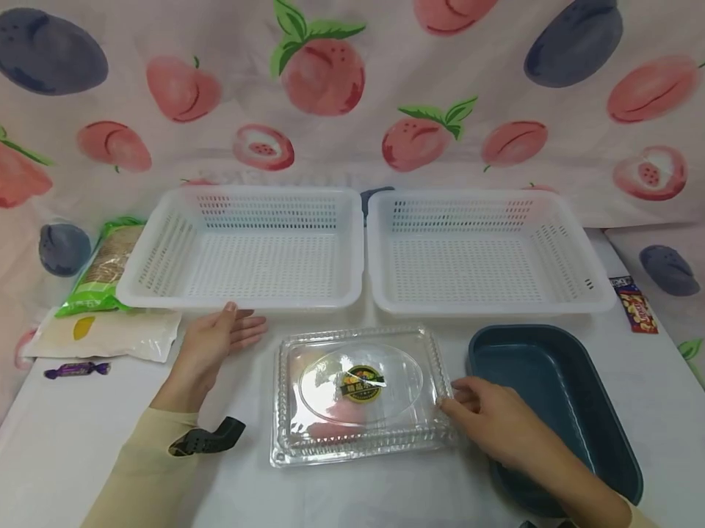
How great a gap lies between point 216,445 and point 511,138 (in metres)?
0.608

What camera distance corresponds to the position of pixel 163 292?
583 millimetres

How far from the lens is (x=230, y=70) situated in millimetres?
444

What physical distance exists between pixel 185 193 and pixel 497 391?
0.601 metres

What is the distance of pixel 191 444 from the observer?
0.392 metres

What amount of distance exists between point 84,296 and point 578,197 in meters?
0.869

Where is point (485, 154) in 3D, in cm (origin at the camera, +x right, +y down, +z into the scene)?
(21.4, -19.5, 56.3)

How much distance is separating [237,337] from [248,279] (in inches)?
6.47

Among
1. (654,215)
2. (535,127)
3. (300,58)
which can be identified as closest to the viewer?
(300,58)

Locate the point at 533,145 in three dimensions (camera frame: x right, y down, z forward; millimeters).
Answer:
(287, -208, 552)

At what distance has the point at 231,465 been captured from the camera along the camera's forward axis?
46.7 cm

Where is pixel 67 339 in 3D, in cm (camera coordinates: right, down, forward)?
(-44.0, 13.0, 55.4)

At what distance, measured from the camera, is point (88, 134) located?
0.519 m

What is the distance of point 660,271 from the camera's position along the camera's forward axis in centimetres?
56.7

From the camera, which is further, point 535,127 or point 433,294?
point 433,294

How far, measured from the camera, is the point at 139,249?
552 millimetres

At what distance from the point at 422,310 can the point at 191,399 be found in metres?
0.365

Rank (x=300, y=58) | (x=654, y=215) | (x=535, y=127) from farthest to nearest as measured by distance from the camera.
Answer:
(x=654, y=215), (x=535, y=127), (x=300, y=58)

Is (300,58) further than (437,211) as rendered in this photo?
No

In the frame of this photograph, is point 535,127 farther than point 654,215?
No

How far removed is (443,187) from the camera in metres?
0.627

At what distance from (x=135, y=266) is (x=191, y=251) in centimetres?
12.7

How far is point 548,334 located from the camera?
507 millimetres
